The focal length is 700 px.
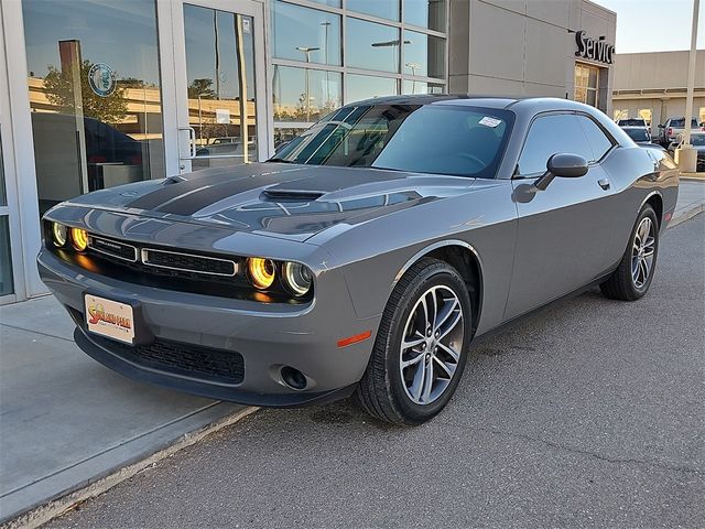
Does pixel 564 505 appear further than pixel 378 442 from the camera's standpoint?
No

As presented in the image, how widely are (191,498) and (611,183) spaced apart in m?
3.58

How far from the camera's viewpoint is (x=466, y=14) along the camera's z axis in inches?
477

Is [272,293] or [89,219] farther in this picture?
[89,219]

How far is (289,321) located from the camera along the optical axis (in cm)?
261

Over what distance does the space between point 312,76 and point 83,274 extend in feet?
23.0

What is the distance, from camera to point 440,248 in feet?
10.7

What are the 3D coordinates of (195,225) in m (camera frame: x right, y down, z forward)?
(-0.65, -0.16, 2.90)

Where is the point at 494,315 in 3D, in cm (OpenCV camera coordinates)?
(76, 27, 374)

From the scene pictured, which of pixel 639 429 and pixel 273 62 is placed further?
pixel 273 62

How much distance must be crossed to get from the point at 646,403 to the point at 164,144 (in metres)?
4.99

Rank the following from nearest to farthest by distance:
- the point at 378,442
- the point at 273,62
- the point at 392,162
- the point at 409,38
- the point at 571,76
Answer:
the point at 378,442 < the point at 392,162 < the point at 273,62 < the point at 409,38 < the point at 571,76

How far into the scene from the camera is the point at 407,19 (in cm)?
1157

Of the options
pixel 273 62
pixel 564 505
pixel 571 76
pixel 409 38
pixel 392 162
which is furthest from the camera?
pixel 571 76

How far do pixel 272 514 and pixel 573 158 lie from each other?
250 centimetres

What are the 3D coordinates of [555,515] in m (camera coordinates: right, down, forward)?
(0.74, 0.92, 2.57)

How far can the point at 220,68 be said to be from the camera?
7.45m

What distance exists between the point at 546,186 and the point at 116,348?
249cm

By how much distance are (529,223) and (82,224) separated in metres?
2.29

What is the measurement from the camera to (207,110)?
7.37 metres

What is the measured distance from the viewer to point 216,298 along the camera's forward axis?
276 centimetres

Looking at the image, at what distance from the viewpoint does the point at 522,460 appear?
9.81ft

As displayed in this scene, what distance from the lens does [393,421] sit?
318 centimetres
